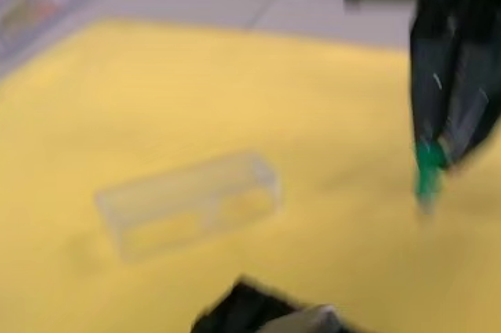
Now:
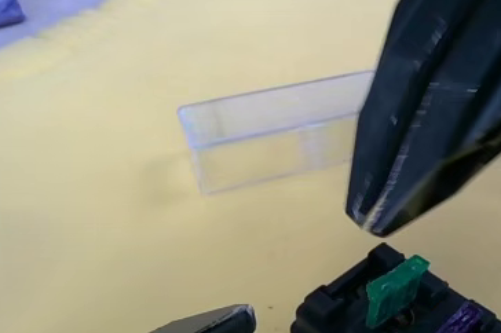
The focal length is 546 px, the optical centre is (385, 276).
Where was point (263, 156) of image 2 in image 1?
[167, 227]
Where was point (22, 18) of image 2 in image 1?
out of view
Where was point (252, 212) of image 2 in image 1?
[165, 273]
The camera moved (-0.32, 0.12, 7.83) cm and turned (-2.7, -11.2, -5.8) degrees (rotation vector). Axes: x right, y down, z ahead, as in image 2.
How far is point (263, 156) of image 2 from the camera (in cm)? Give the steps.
In image 1: (167, 227)
Lens distortion: small
Without the rotation = (167, 227) rotated by (2.7, 11.2, 5.8) degrees = (289, 189)
Disparity in y = 189 - 156 = 33 px
Pixels from centre = 189 - 276 = -87 px
Depth = (focal length * move down - pixels from centre * move ahead) / disparity = (546 * 0.12 - (-87) * 7.83) / 33 = (65.52 - (-681.21)) / 33 = 746.73 / 33 = 22.6 cm
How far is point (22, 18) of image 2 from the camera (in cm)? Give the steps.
In image 1: out of view, so can't triangulate
Estimated depth ~ 37.0 cm
